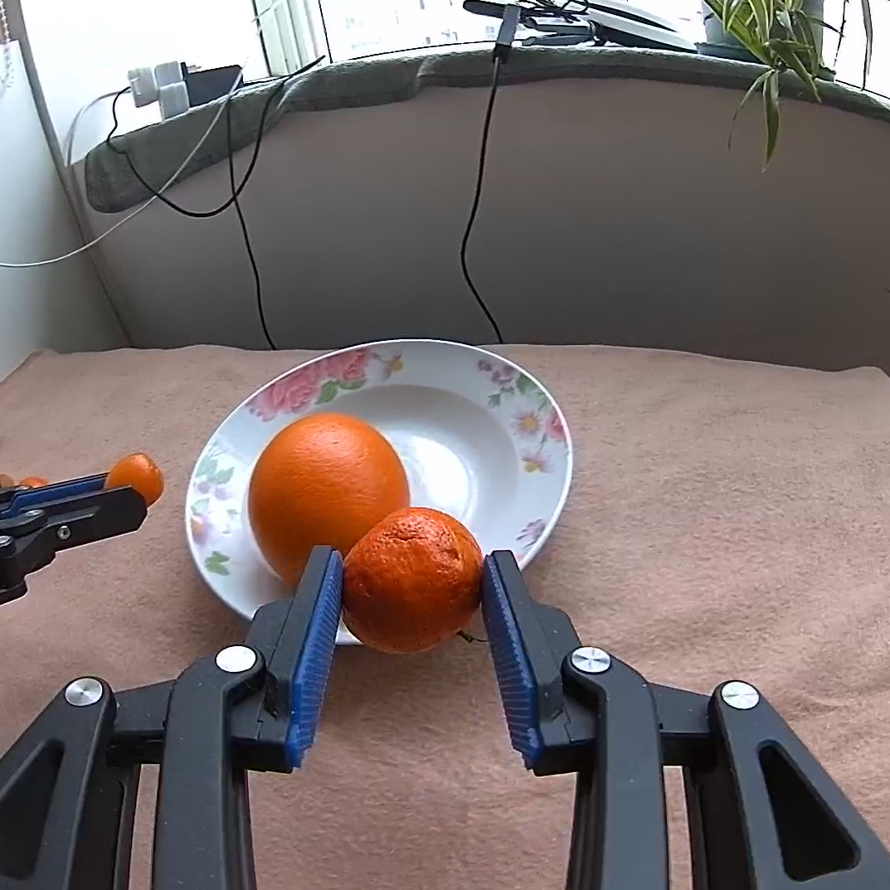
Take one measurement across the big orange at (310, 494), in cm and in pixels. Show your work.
Actual size: about 6.3 cm
Opposite edges: (255, 540), (381, 436)
Size in the image = sqrt((381 - 255)^2 + (540 - 436)^2) = 163 px
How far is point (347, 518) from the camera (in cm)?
17.2
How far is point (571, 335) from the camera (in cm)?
45.4
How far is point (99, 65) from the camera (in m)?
0.460
